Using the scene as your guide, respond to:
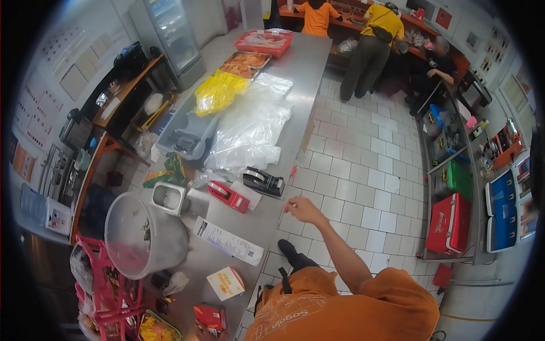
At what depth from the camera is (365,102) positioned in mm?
1979

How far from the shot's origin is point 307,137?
1.36 meters

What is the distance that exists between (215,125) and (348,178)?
130.8 centimetres

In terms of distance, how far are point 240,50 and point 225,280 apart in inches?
53.81

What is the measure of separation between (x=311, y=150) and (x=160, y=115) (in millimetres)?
2019

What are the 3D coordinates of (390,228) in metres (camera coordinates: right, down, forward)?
(1.081, 0.585, 1.328)

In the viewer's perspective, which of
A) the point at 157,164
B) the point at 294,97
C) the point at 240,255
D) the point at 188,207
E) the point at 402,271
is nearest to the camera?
the point at 402,271

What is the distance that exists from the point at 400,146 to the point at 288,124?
1.68 metres

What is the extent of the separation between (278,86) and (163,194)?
0.83 m

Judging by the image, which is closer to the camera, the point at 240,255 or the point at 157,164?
the point at 240,255

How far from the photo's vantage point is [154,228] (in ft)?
1.29

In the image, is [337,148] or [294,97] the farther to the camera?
[337,148]

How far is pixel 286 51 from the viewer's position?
1.11m

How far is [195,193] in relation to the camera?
70.1 centimetres

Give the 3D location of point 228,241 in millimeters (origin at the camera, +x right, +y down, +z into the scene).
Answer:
(-190, 289, 617)

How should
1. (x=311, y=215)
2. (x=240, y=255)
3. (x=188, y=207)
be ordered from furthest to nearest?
(x=188, y=207)
(x=240, y=255)
(x=311, y=215)

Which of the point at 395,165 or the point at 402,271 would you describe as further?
the point at 395,165

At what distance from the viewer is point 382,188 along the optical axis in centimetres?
151.8

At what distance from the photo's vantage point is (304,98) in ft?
2.94

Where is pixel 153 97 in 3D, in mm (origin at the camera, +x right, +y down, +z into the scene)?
(-1688, -939, 1807)

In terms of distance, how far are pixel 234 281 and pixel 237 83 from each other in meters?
0.90

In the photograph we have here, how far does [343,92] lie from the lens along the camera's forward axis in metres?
1.91

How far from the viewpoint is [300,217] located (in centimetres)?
49.9
